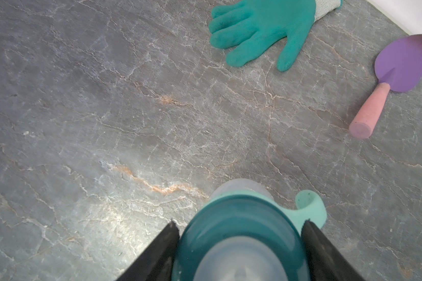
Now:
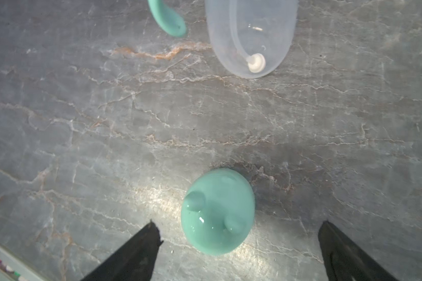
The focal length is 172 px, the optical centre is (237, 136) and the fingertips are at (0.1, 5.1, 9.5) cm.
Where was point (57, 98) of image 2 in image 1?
[39, 196]
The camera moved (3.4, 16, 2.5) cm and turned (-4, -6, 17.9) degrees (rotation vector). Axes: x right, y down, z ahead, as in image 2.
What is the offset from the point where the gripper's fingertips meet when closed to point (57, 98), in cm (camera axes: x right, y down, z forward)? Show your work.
Match in image 1: (39, 196)
Lens distortion: small
Without the rotation = (39, 196) rotated by (4, 6, -17.9) degrees = (103, 226)
Disparity in y = 226 - 98 = 128 px
Pixels from centre = 226 - 136 = 90 px
Depth = (focal length * move down - pixels from centre * move ahead) / disparity = (172 * 16 - 90 * 2.5) / 128 = (2752 - 225) / 128 = 2527 / 128 = 19.7 cm
Right of the camera ~ -20.8 cm
Down from the camera ~ -4.0 cm
Offset = (right, down, depth) - fingertips = (-20.8, -4.0, 19.7) - (0.1, 5.1, 9.5) = (-20.9, -9.1, 10.2) cm
If I closed now, would that point be between the fingertips? no
